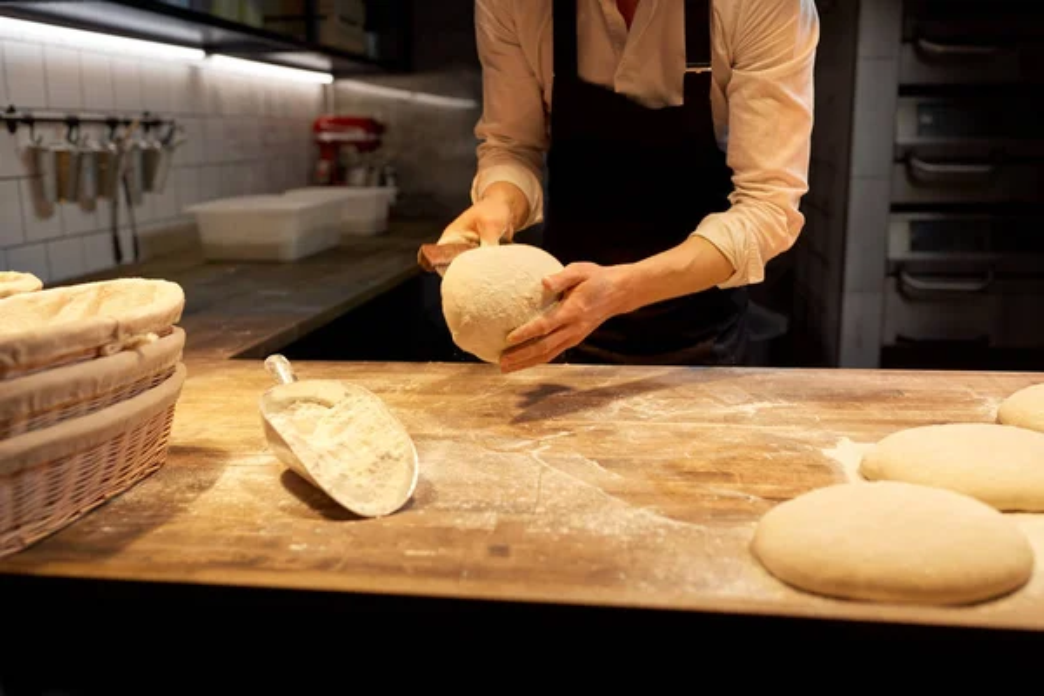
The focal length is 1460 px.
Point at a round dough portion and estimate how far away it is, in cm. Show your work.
Pixel: (893, 545)
Edges: (754, 535), (1032, 555)
Span in the image = √((1032 - 754)² + (555 - 535)²) = 279 px
True span ≈ 28.0 cm
Depth = focal length · true span / span in the image = 1460 · 28.0 / 279 = 146.5 cm
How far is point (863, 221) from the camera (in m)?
3.268
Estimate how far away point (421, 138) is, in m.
4.105
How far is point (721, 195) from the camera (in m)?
2.247
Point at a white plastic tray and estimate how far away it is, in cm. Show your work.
Pixel: (267, 227)
Edges: (199, 228), (336, 225)
Span in the image = √((336 - 199)² + (228 - 225)²) = 137 px
True span ≈ 29.1 cm
Depth = focal length · true span / span in the image = 1460 · 29.1 / 137 = 310.1 cm
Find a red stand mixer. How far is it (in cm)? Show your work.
Pixel: (348, 150)
Edges: (333, 115), (361, 185)
Span in the image = √((361 - 333)² + (185 - 115)²) = 75 px
True span ≈ 20.3 cm
Depth = focal length · true span / span in the image = 1460 · 20.3 / 75 = 395.2 cm
